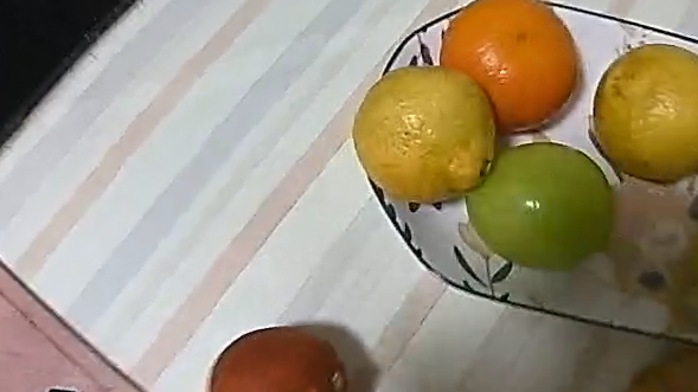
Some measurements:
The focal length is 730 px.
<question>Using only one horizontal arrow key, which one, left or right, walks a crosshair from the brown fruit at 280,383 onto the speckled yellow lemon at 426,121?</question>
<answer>Right</answer>
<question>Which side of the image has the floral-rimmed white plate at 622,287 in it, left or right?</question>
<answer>Right</answer>
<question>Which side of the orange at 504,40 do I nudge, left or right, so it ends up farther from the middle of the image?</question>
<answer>Left</answer>
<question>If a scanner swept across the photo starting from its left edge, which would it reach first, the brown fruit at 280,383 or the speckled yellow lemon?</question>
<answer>The brown fruit</answer>
